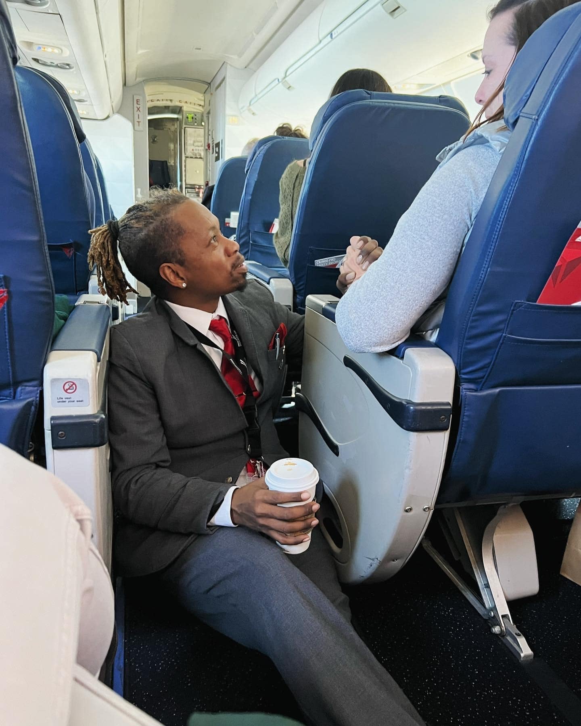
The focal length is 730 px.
(1) Depth-wise, which is further back, the gray suit jacket or the blue airplane seat at (58, 180)?
Solution: blue airplane seat
(2) How far off is the white paper coffee cup at (293, 483) from whoever took this picture? Answer in mm.
Solution: 928
(3) What's the overall length of the white paper coffee cup at (293, 483)? Answer in mm.
Solution: 123
